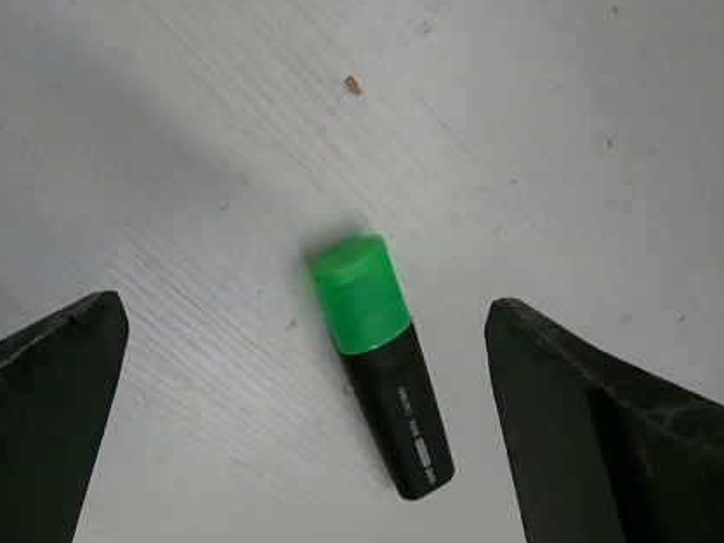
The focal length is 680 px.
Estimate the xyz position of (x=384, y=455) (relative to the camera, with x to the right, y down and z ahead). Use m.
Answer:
(0.008, 0.066, 0.251)

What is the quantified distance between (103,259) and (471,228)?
124 millimetres

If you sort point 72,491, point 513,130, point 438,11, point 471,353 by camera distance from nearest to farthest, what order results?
point 72,491
point 438,11
point 513,130
point 471,353

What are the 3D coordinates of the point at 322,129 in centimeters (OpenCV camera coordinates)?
(-1.3, -4.4, 21.0)

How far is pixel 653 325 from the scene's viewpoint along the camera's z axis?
0.296 meters

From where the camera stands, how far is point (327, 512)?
26.0 cm

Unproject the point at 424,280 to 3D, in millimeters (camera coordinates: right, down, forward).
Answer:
(22, 3, 243)

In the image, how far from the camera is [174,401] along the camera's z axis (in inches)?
8.69

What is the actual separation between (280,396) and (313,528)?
60 millimetres

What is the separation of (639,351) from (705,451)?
246 mm

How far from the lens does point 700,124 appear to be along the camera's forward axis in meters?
0.270

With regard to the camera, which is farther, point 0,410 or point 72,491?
point 72,491

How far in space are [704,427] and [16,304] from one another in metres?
0.178

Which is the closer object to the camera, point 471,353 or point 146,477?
point 146,477

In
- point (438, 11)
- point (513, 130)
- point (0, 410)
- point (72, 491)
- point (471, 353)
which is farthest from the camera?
point (471, 353)

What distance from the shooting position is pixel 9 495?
0.096m

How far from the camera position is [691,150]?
27.2 cm

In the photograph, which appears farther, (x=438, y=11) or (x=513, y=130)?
(x=513, y=130)

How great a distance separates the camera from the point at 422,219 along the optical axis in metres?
0.234

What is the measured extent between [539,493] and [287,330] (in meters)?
0.125

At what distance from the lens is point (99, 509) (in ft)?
0.732

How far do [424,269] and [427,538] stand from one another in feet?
0.387

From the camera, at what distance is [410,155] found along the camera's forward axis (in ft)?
0.737
